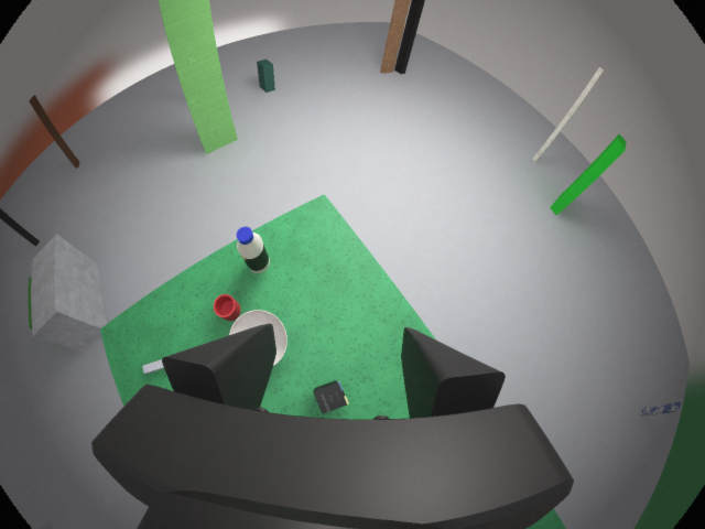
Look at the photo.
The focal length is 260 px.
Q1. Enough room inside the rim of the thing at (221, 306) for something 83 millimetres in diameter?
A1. No

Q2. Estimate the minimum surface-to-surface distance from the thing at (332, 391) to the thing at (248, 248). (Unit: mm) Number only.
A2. 260

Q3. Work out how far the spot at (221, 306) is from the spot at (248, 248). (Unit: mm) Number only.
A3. 147

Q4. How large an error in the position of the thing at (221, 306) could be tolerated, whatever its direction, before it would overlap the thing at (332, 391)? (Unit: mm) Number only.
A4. 207

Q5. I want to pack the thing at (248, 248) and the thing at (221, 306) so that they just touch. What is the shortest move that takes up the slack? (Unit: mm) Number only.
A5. 72

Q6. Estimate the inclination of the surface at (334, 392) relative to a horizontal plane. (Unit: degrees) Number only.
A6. 0

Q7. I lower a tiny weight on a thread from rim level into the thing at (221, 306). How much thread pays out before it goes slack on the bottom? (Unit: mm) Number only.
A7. 32

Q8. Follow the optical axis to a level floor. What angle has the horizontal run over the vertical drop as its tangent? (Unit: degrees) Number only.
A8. 25

